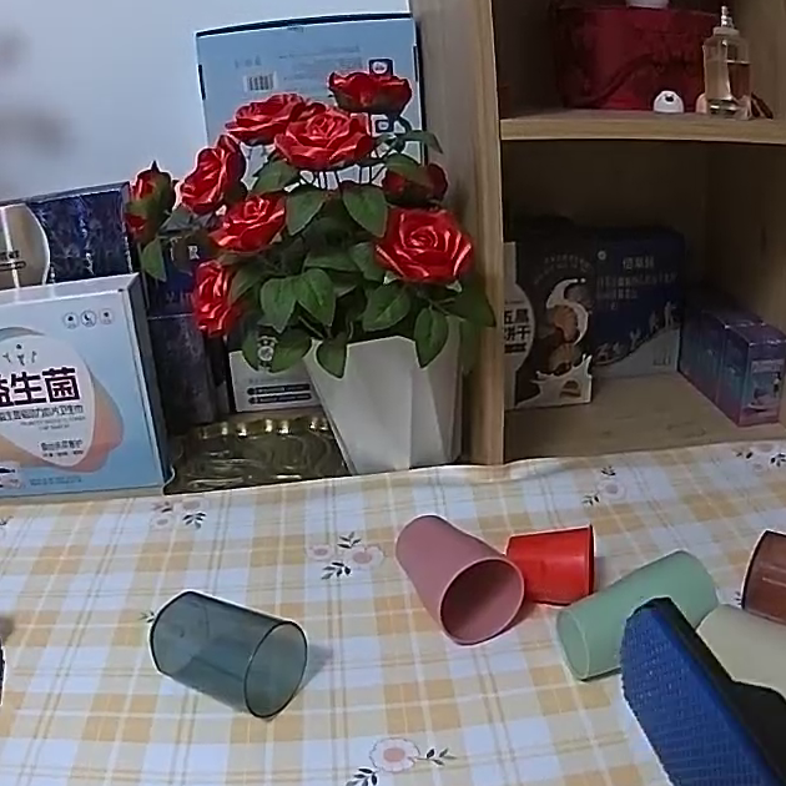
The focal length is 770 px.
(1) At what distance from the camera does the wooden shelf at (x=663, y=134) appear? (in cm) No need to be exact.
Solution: 63
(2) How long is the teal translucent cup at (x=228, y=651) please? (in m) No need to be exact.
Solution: 0.12
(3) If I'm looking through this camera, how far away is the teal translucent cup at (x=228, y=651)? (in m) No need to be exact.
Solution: 0.48
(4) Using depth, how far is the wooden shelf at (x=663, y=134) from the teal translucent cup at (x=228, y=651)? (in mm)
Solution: 577
